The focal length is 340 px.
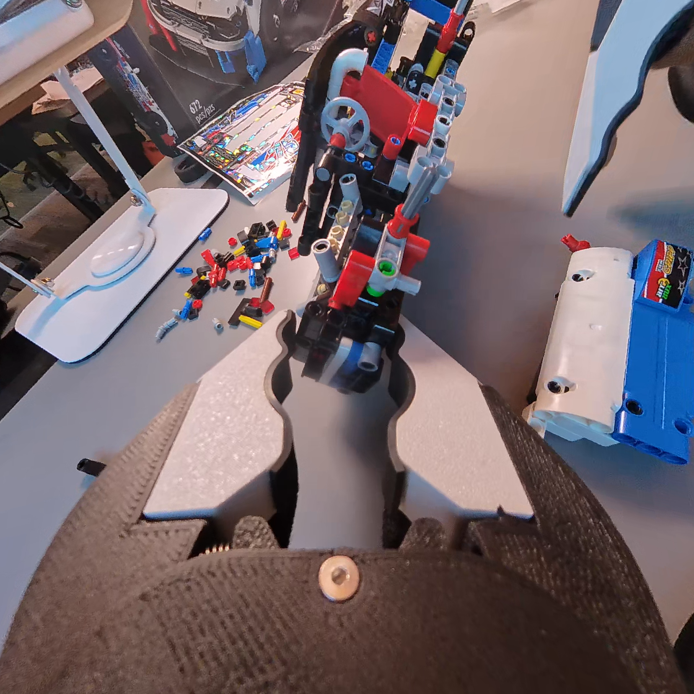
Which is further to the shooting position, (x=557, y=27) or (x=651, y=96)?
(x=557, y=27)

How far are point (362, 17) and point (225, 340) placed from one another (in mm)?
196

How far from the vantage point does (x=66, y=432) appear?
0.241 meters

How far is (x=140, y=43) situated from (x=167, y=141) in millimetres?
103

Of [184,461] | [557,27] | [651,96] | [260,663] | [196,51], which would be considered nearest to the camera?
[260,663]

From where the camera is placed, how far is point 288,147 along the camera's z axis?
352mm

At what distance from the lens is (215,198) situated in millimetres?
360

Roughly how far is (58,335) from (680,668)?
433 mm

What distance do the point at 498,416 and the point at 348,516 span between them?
0.327 feet

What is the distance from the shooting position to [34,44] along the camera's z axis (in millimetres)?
219

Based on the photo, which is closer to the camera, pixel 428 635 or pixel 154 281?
pixel 428 635

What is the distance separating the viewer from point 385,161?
14.5 centimetres

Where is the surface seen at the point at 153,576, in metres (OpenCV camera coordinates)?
(-0.031, 0.037, 0.053)

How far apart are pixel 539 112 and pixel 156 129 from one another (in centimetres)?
45.4

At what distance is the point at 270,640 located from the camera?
44 millimetres

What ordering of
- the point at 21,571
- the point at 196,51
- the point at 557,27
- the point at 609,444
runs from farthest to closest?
the point at 196,51
the point at 557,27
the point at 21,571
the point at 609,444

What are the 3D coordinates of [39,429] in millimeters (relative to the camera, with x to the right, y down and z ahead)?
(-233, 62, 251)

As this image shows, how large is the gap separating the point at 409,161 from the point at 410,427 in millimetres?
120

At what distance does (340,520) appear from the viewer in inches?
6.09

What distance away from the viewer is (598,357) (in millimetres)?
137

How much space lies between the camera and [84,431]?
0.236 metres

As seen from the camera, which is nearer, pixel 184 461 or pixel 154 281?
pixel 184 461

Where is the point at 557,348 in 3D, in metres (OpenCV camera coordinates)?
(0.090, 0.001, 0.146)
